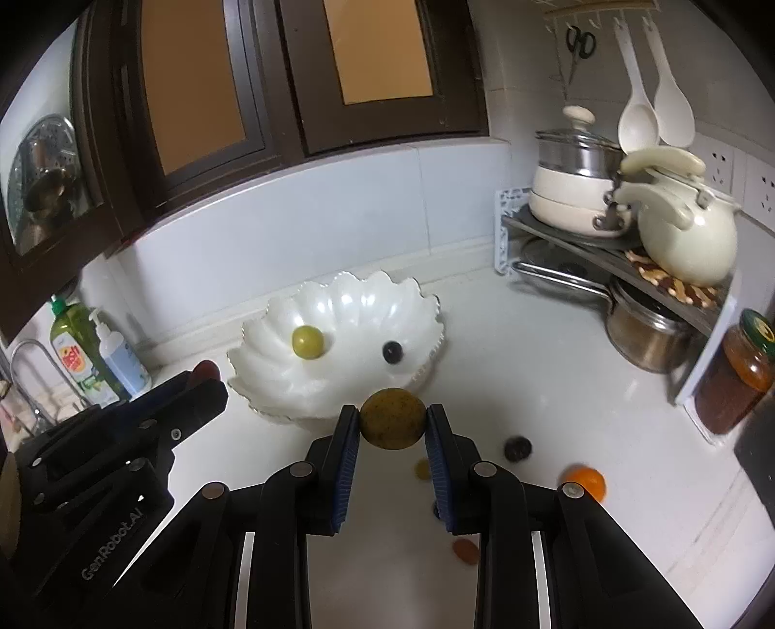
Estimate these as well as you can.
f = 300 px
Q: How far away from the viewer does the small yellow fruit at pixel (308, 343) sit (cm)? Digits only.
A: 39.3
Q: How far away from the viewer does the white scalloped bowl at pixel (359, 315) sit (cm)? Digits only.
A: 46.7
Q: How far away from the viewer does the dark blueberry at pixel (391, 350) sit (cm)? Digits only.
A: 37.7
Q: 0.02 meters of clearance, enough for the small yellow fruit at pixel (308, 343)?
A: No
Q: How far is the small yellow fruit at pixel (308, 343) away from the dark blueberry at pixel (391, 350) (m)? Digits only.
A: 0.114
